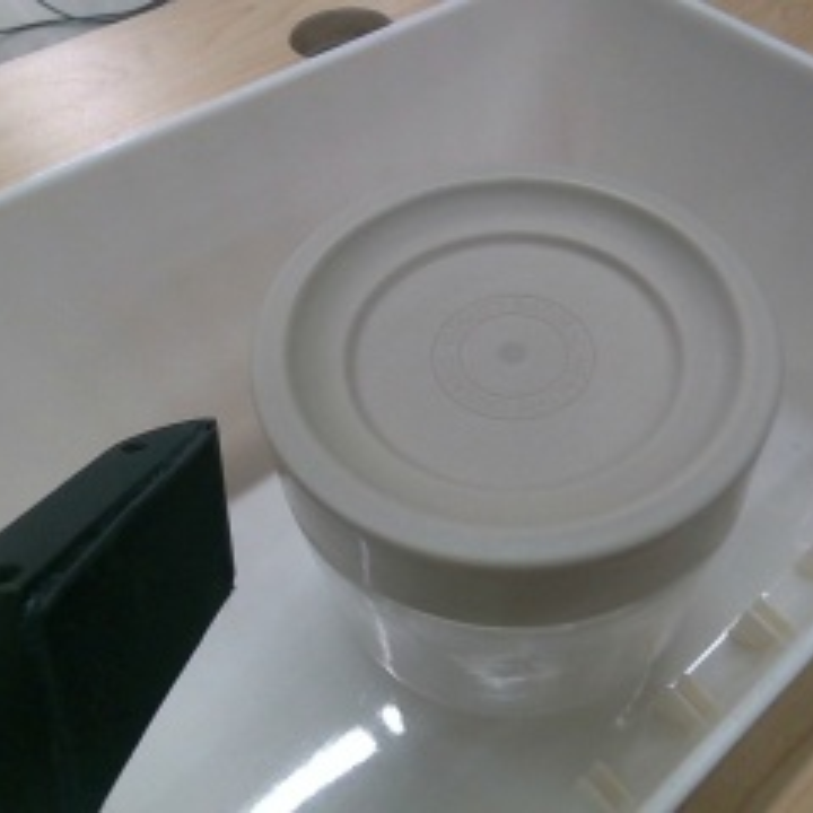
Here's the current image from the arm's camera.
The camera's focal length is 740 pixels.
breadth of the cream screw lid (cm) = 7.3
distance from camera to the cream screw lid (cm) = 11.3
